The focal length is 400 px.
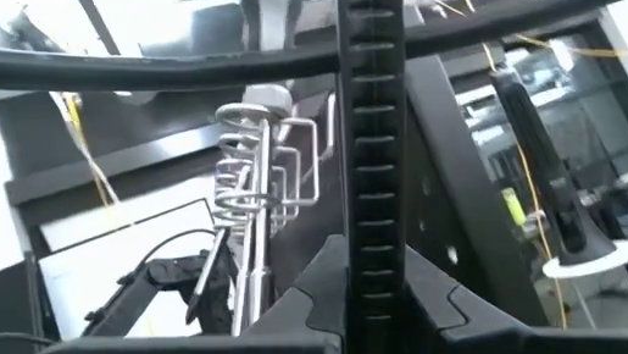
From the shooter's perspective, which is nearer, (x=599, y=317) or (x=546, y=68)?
(x=599, y=317)

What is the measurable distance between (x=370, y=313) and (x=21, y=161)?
12.286 feet

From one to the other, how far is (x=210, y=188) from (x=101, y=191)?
82.2cm

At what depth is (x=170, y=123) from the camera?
3346mm

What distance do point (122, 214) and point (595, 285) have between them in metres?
3.662

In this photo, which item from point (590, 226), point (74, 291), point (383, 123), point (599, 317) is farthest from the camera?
point (74, 291)

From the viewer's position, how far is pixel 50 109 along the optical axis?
3.217 m

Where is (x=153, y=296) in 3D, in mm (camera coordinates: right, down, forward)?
(-220, 163, 546)

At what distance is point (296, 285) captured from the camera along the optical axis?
7.5cm

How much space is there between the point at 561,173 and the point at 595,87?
2.757 m

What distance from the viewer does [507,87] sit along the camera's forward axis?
75.43 inches

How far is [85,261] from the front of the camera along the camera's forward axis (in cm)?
289.4

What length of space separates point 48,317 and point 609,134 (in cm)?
492.3

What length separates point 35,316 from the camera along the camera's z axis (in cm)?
253.3

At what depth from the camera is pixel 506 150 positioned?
349.0cm

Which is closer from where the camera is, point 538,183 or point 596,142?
point 538,183

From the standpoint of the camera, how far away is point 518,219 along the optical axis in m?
2.638

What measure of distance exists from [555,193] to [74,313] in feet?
10.103

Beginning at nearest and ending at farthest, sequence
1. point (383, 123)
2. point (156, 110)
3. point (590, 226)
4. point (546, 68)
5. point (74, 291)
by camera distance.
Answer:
point (383, 123)
point (590, 226)
point (74, 291)
point (156, 110)
point (546, 68)

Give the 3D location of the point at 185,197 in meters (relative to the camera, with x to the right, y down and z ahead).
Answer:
(-1.025, 0.163, 3.224)

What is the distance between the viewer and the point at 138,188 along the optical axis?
3.208 m

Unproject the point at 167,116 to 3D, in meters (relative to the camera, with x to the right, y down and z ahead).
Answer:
(-1.218, -0.503, 3.362)

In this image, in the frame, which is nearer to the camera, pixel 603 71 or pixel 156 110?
pixel 156 110
